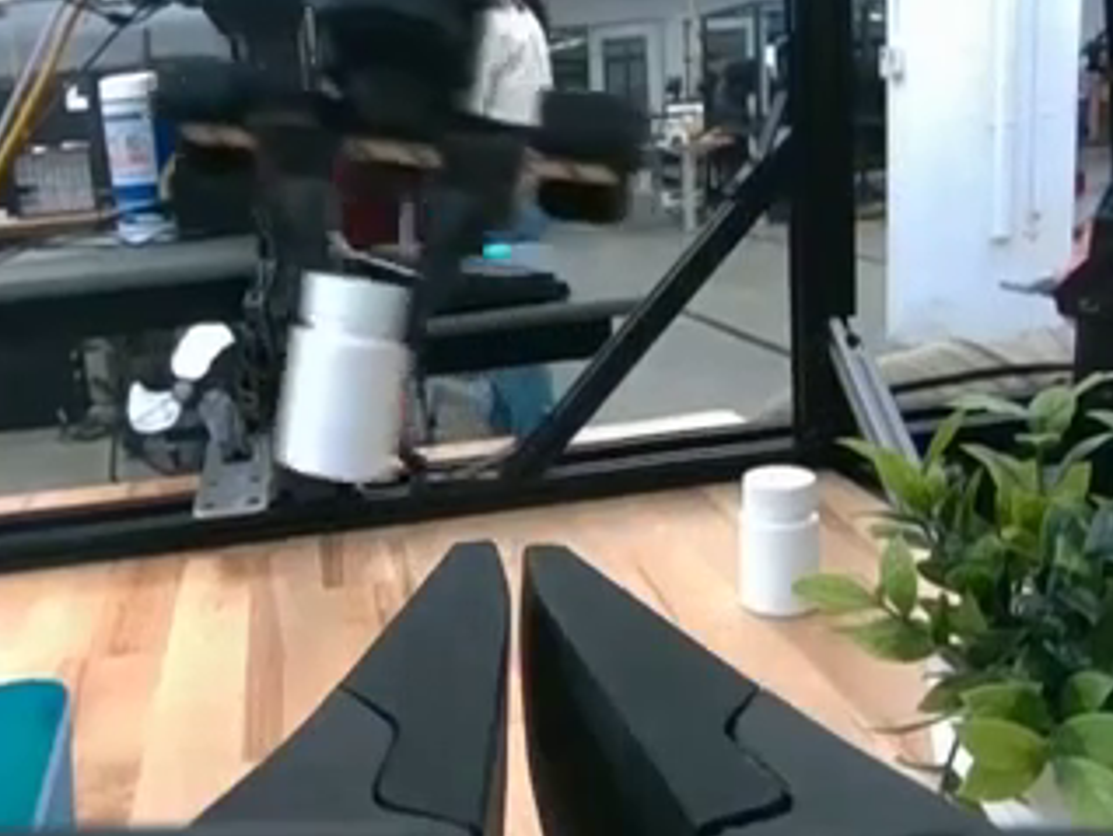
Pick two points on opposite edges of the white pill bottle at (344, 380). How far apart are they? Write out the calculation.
Actual size ≈ 7.2 cm
Edge pixels: (333, 481), (357, 276)
Apparent size = √((357 − 333)² + (481 − 276)²) = 206 px
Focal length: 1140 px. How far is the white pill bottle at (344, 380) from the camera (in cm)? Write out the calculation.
Distance from the camera = focal length × actual size / apparent size = 1140 × 7.2 / 206 = 39.8 cm
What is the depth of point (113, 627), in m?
0.670
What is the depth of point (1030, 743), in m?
0.324
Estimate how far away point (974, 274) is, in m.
3.471
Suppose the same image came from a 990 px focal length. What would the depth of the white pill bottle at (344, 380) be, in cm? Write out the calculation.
Distance from the camera = focal length × actual size / apparent size = 990 × 7.2 / 206 = 34.6 cm
